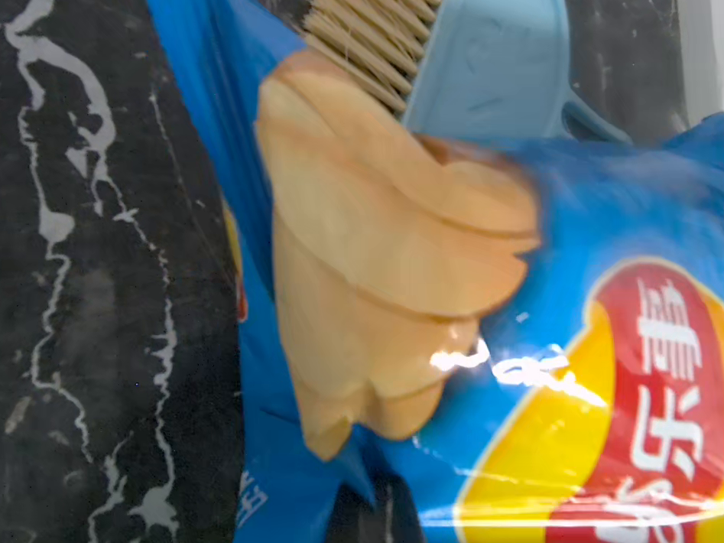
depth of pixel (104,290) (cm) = 12.6
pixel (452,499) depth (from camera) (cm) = 9.3
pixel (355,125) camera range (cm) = 9.0
